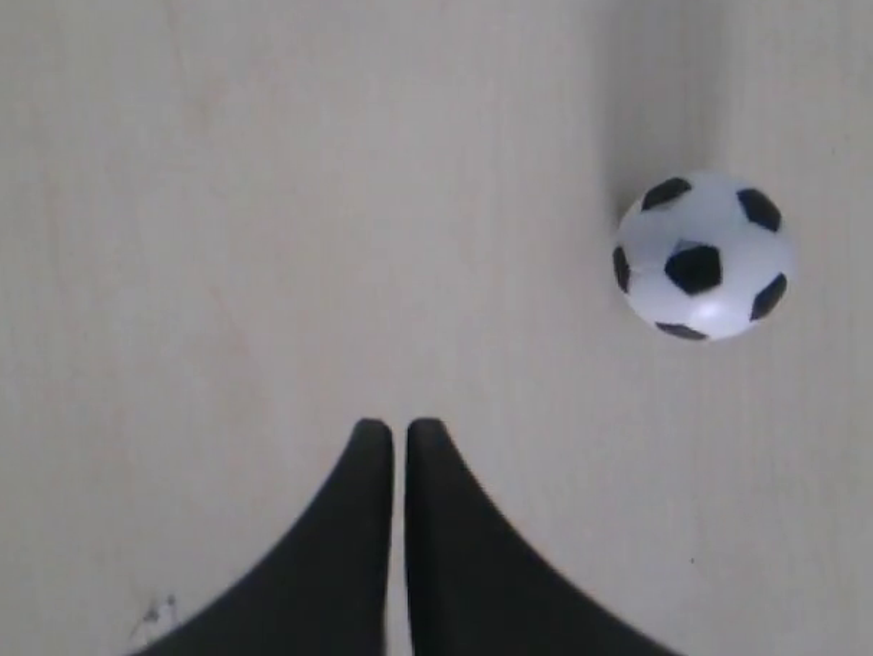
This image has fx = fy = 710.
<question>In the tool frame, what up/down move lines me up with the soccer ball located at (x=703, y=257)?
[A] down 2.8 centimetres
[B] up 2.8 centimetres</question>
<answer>B</answer>
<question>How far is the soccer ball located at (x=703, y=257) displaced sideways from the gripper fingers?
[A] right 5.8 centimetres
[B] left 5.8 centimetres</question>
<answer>A</answer>
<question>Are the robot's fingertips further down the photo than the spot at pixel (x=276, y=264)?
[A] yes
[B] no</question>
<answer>A</answer>
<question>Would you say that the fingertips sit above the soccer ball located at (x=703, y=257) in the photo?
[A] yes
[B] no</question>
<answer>B</answer>
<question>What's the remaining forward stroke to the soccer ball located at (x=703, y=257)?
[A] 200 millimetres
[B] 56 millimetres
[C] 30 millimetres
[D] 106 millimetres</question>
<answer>C</answer>
